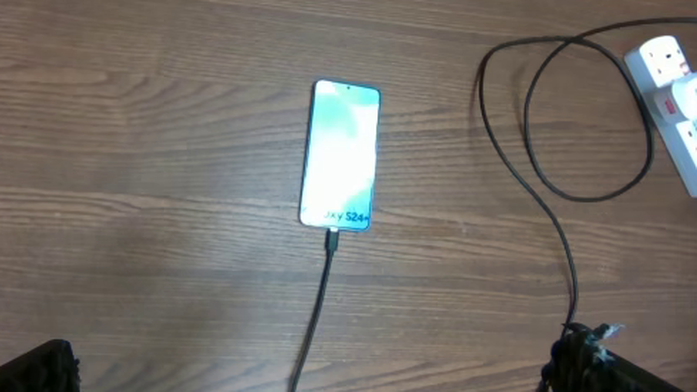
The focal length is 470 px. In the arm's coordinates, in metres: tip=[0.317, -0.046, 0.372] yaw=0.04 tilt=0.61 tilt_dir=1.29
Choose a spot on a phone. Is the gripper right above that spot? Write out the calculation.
Phone: pixel (339, 166)
Going straight down, the gripper lands at: (218, 279)
Error right in the image ≈ 0.123 m
Error up in the image ≈ 0.119 m
Image right, in the arm's axes = (cos(yaw), sin(yaw)) = (cos(0.04), sin(0.04)) = (0.999, 0.040)
Image up, in the arm's axes = (-sin(yaw), cos(yaw)) = (-0.040, 0.999)
Move = error right × image right + error up × image up = 0.123 × (0.999, 0.040) + 0.119 × (-0.040, 0.999) = (0.118, 0.124) m
Goal = tip + move = (0.317, -0.046) + (0.118, 0.124) = (0.435, 0.078) m
Length of the move = √(0.118² + 0.124²) = 0.171 m
Lined up (within 0.02 m)? 0.171 ≥ 0.02, so no
